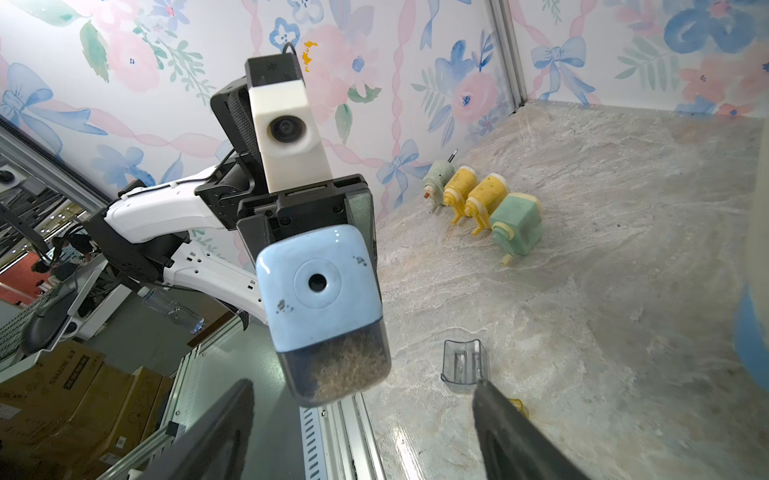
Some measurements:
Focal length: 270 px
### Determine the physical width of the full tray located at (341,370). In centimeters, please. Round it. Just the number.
3

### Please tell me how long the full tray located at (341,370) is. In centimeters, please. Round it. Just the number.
5

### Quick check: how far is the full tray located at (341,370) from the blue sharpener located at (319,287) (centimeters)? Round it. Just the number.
4

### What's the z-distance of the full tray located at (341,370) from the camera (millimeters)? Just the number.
128

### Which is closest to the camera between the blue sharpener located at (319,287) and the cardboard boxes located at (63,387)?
blue sharpener

